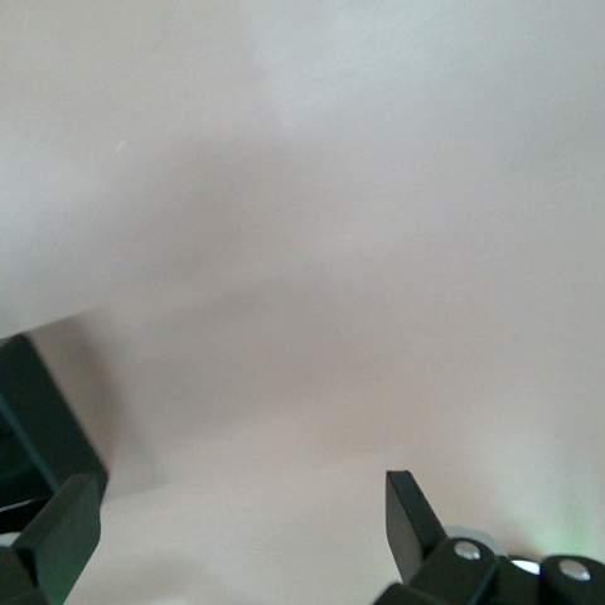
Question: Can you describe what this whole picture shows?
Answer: The view is mostly a plain, pale whitish surface with soft shadows and a faint greenish glow near the lower right. Black gripper parts poke in at the bottom corners, and a dark, angular object sits at the left edge.

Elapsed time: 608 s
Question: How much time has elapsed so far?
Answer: 608 seconds have elapsed.

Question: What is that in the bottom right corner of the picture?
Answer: It is a black gripper finger with round silver screw heads on it.

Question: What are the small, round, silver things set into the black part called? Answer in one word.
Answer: Screws

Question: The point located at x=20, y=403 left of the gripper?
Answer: yep

